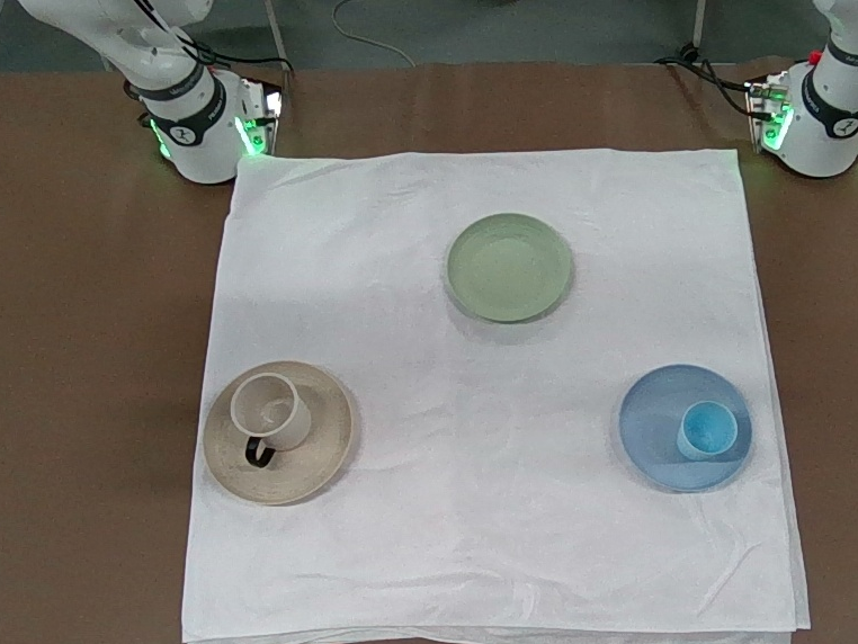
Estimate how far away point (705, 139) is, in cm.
131.1
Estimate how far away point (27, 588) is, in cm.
105.5
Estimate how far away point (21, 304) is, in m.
1.217
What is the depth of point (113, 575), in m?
1.061
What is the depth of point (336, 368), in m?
1.146
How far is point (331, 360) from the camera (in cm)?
115.6
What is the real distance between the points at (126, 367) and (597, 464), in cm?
75.6
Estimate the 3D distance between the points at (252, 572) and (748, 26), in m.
2.364
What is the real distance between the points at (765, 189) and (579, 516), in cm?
65.8
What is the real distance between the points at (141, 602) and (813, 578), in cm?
94.5
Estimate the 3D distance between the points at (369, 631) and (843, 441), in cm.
74.2
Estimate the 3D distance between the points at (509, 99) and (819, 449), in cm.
80.2
